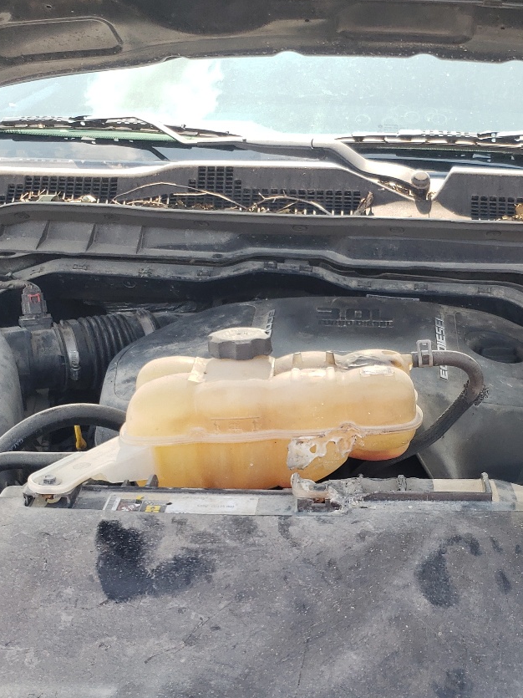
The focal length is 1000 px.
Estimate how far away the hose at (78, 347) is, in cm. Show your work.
Edge pixels: (7, 341), (177, 316)
Real span ≈ 24.0 cm
Span in the image = √((177 - 7)² + (341 - 316)²) = 172 px
Depth = focal length × real span / span in the image = 1000 × 24.0 / 172 = 139.5 cm
